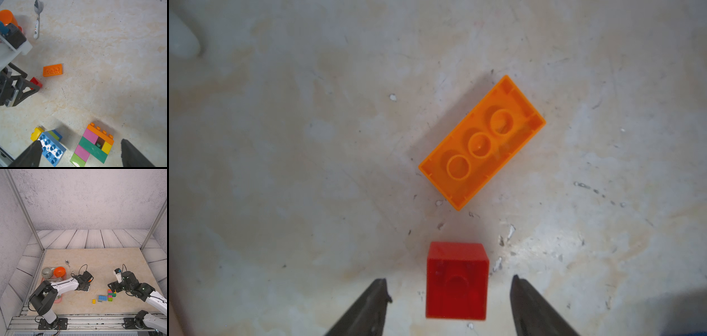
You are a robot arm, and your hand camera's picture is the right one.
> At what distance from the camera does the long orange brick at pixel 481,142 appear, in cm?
9.8 cm
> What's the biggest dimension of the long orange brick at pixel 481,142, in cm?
6.1 cm
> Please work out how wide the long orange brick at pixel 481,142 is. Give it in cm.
3.0 cm
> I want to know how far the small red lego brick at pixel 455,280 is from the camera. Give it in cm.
9.7 cm
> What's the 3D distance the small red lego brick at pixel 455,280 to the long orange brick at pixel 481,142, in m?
0.068 m
